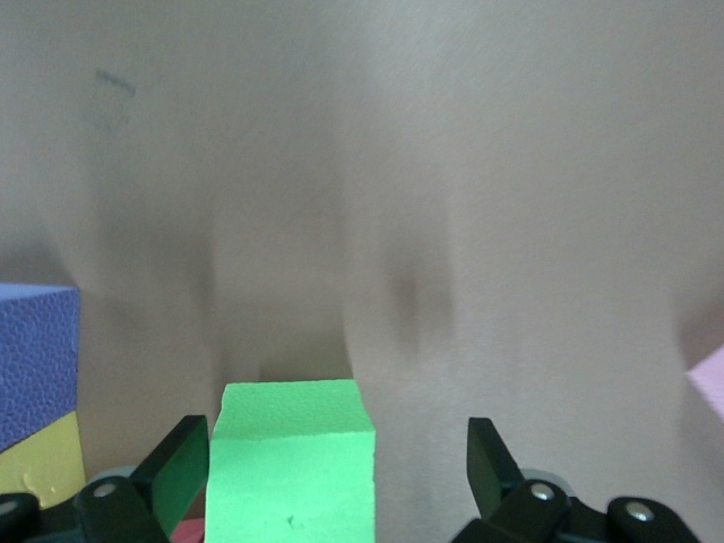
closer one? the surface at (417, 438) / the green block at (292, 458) The green block at (292, 458)
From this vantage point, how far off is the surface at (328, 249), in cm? 20.8 cm
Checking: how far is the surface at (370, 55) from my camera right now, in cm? 20.1 cm
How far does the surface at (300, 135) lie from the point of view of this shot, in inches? 8.0 in
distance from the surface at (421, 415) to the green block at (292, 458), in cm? 8.2 cm
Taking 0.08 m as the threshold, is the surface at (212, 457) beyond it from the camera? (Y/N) Y
